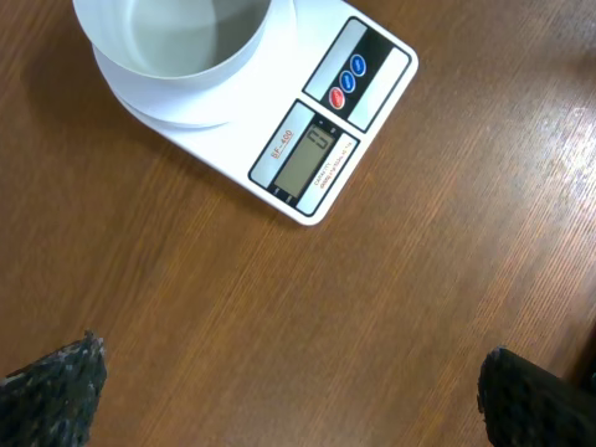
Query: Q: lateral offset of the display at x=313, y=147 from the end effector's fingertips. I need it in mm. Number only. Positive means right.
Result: 11
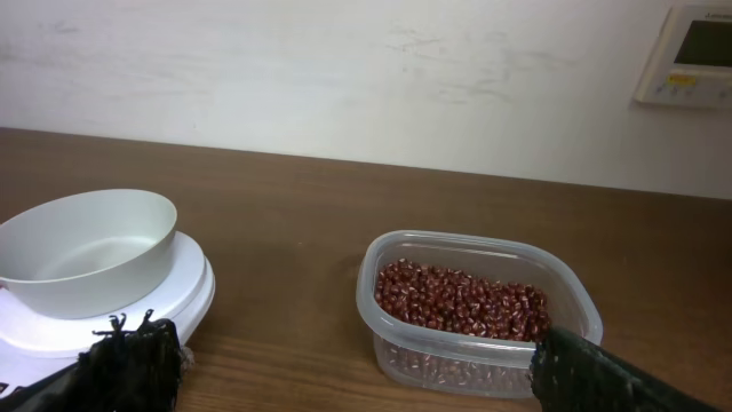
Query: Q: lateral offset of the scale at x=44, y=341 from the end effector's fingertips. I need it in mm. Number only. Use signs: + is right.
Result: -214
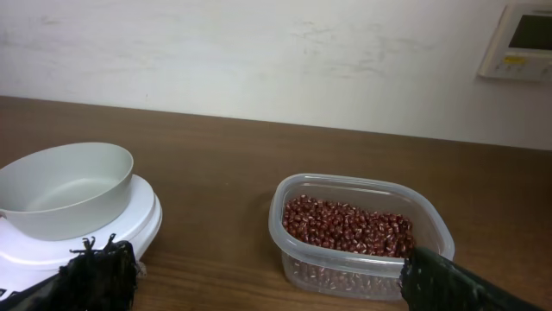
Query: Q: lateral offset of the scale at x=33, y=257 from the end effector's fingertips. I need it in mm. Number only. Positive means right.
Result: -212
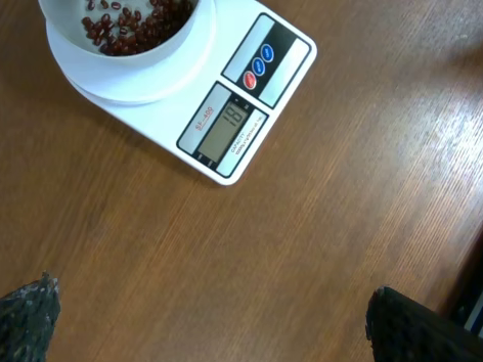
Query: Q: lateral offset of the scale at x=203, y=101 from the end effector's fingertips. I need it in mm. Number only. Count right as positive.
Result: -13
